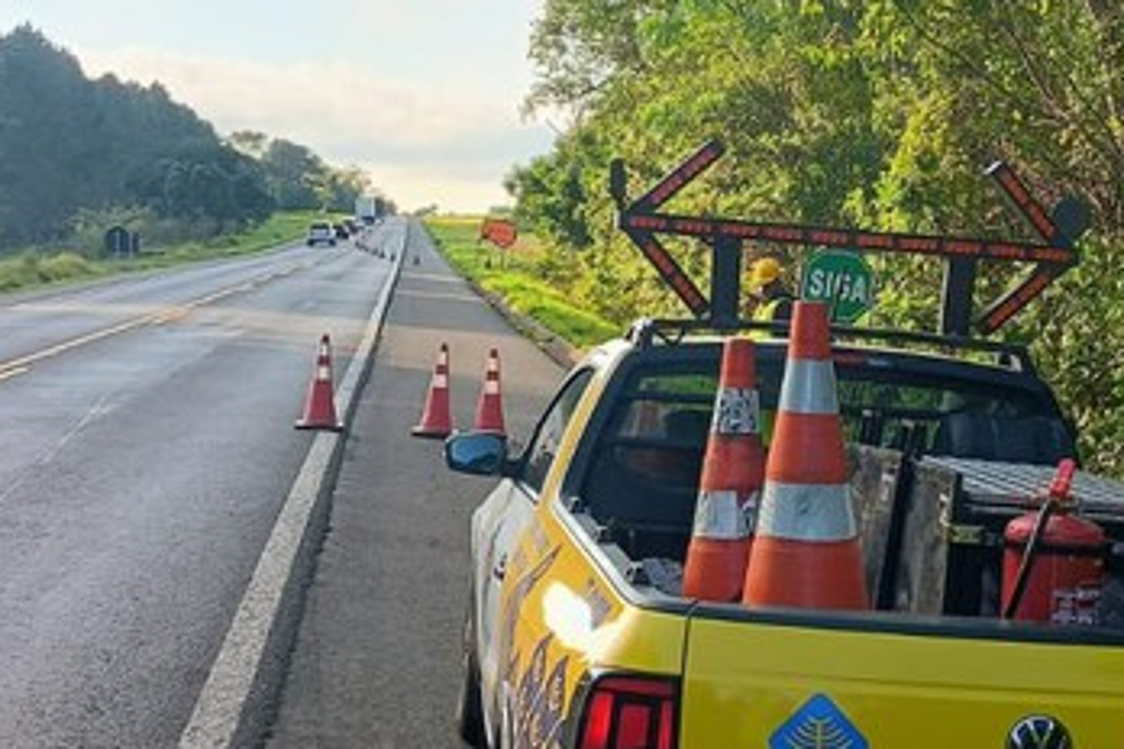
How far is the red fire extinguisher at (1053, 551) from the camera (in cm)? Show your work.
Edges: (1063, 459), (1052, 624)
Actual size ≈ 32.2 cm
Size in the image = sqrt((1063 - 1052)^2 + (624 - 459)^2) = 165 px
Focal length ≈ 1750 px
Distance = focal length * actual size / size in the image = 1750 * 32.2 / 165 = 341.5 cm
